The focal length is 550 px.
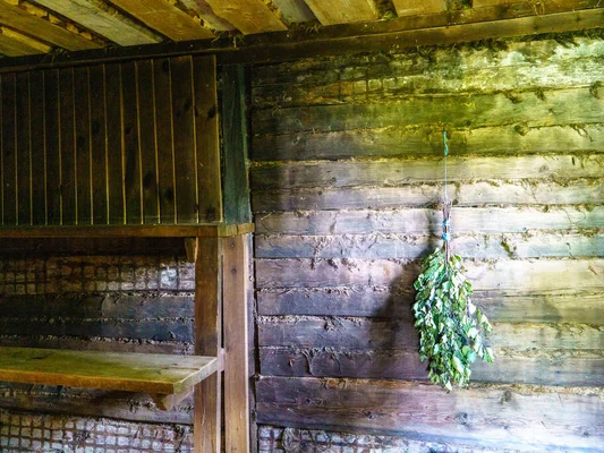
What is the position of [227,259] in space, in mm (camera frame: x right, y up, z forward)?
(-391, -175, 2850)

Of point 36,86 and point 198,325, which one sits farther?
point 36,86

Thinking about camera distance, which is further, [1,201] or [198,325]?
[1,201]

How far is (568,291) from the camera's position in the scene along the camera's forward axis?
2735 millimetres

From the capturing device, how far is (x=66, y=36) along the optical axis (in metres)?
2.85

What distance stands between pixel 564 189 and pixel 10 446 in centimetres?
359

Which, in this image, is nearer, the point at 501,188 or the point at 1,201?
the point at 501,188

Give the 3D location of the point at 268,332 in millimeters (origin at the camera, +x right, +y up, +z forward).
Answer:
(-190, -590, 3043)

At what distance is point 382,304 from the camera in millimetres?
2910

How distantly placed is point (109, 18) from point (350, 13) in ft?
3.82

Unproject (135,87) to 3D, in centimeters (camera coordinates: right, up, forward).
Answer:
(-95, 79, 308)

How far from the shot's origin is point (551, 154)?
2.74m

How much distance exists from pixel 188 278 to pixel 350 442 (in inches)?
50.3

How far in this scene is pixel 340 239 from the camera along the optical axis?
2948mm

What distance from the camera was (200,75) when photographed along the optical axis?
3.00 meters

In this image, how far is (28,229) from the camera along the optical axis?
2.86 m

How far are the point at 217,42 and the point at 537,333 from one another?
2241mm

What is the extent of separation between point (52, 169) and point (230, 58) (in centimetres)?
126

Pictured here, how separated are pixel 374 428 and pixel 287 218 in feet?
4.00

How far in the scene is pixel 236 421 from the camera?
9.48 feet

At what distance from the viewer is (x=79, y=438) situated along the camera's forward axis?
334 centimetres
